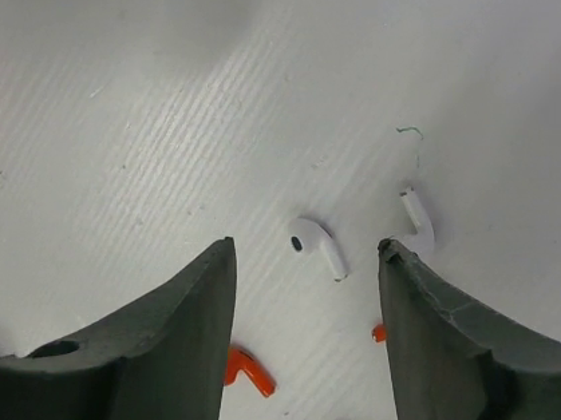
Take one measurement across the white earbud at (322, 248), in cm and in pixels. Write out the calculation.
True size: about 2.9 cm
Endpoints: (290, 225), (346, 266)
Apparent size = sqrt((346 - 290)^2 + (266 - 225)^2) = 69 px
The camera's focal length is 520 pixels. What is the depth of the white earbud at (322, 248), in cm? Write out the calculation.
Depth = focal length * true size / apparent size = 520 * 2.9 / 69 = 21.9 cm
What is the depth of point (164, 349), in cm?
7.8
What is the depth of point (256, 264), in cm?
22.2
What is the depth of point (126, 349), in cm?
7.4
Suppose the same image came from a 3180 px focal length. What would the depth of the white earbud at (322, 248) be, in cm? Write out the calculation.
Depth = focal length * true size / apparent size = 3180 * 2.9 / 69 = 133.7 cm
